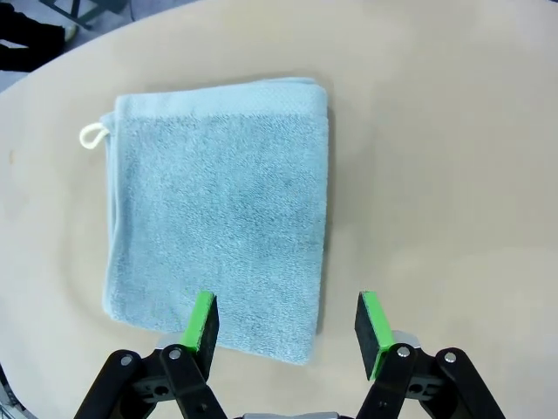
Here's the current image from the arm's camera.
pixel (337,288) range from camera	8.0 inches
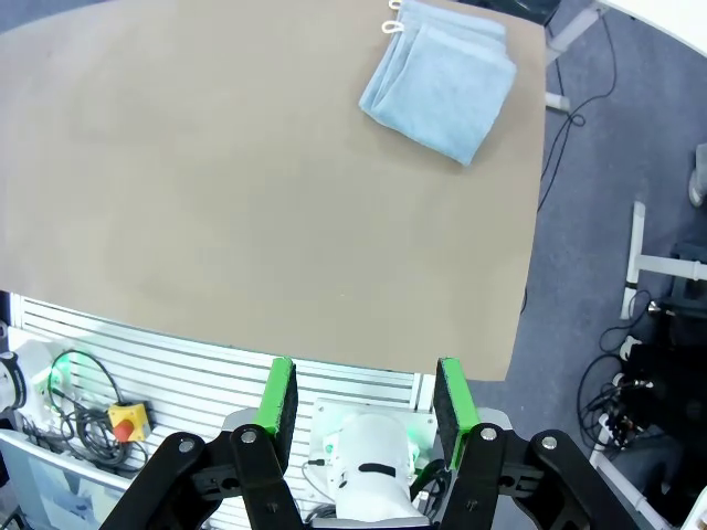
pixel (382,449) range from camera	24.5 inches
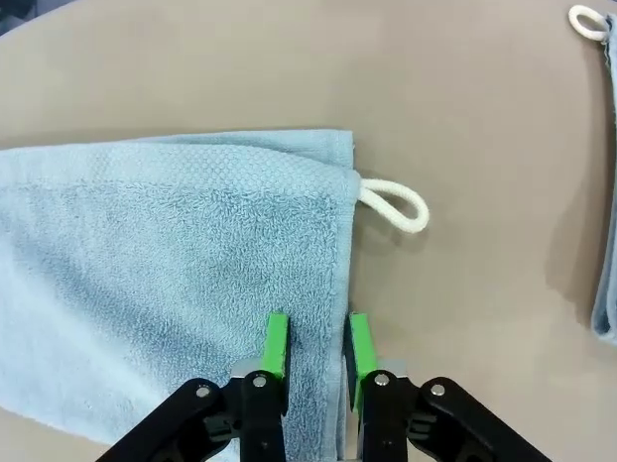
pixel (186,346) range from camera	5.8 inches
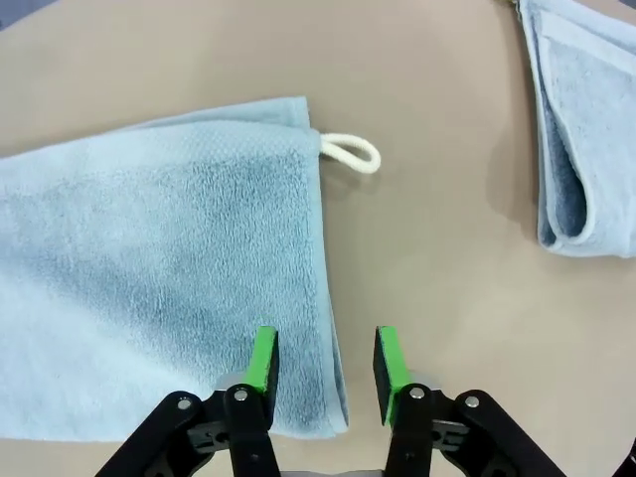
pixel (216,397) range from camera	3.9 inches
